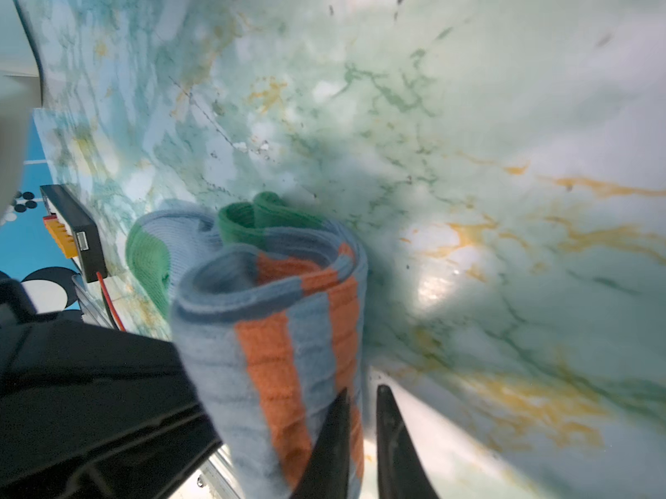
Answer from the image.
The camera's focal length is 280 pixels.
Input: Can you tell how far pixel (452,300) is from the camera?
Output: Approximately 8.1 cm.
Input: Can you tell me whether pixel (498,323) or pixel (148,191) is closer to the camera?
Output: Pixel (498,323).
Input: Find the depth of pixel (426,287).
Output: Approximately 8.5 cm.
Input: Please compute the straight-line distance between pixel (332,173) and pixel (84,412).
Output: Approximately 9.5 cm.
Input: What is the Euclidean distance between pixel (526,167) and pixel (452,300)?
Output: Approximately 3.9 cm.
